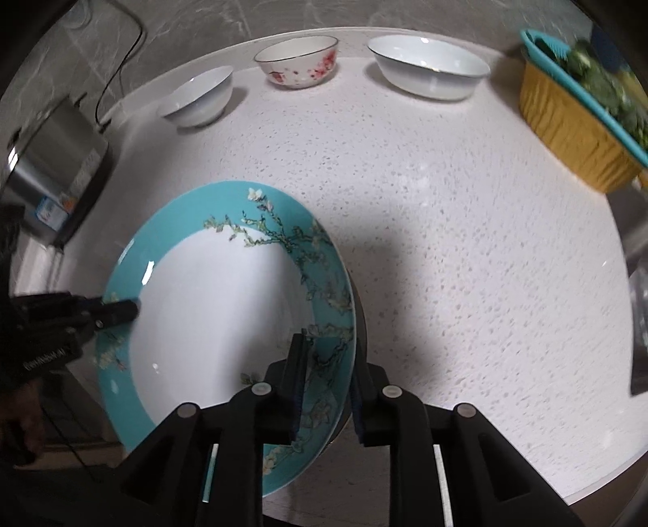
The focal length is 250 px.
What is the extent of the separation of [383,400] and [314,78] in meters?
0.349

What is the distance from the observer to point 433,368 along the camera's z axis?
0.138m

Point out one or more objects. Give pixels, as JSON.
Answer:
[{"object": "metal appliance", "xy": [53, 170]}]

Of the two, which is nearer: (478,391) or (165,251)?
(478,391)

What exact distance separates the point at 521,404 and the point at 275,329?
18.1cm

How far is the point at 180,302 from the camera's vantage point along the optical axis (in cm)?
17.6

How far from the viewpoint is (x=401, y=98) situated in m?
0.241

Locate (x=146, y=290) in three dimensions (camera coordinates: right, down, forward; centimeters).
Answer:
(-16.1, 0.9, 18.2)

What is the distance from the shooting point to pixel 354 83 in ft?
0.874

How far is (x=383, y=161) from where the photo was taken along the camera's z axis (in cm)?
20.1

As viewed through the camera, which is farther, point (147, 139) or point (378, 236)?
point (147, 139)

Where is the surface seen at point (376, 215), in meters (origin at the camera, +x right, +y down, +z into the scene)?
(0.039, -0.050, 0.182)

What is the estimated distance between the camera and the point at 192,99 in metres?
0.263

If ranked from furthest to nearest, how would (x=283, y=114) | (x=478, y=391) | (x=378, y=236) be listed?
1. (x=283, y=114)
2. (x=378, y=236)
3. (x=478, y=391)

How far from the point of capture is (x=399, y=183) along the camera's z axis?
0.625 feet

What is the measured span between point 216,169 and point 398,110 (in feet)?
0.713

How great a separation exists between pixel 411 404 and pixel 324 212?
0.154 meters

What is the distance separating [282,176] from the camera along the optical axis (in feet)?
0.682
